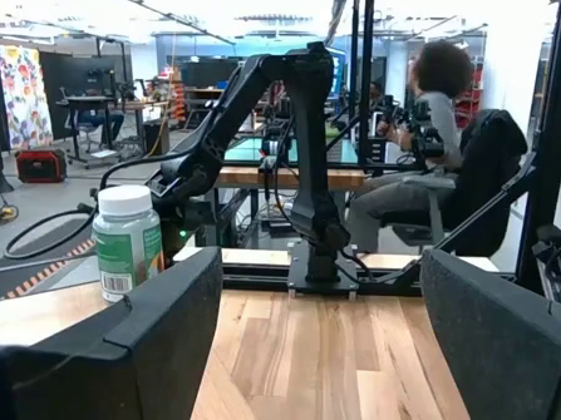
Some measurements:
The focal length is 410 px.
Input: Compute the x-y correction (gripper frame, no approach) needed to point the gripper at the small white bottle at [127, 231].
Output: Left 17.3 cm, then down 11.1 cm.
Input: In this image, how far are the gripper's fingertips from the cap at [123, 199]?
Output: 33.4 cm.
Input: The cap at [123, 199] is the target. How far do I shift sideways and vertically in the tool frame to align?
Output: Left 17.5 cm, then down 8.1 cm.
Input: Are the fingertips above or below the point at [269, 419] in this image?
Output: Above.
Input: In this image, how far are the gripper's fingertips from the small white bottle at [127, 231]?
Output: 33.6 cm.
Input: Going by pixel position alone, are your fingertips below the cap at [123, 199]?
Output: Yes.
